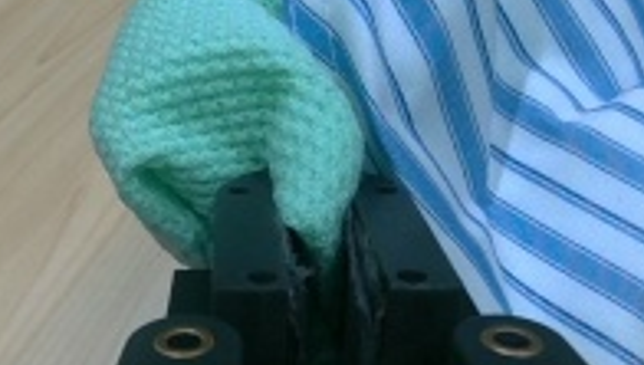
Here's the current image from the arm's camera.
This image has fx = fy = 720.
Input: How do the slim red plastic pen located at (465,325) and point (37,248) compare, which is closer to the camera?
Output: I can't answer that: there isn't a slim red plastic pen in the photo.
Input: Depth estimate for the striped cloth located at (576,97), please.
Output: 13.0 cm
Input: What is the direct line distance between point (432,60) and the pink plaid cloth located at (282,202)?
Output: The camera can't see the pink plaid cloth from here.
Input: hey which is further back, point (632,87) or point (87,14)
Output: point (87,14)
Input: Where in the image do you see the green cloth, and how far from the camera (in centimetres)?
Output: (218,110), 10.1 cm
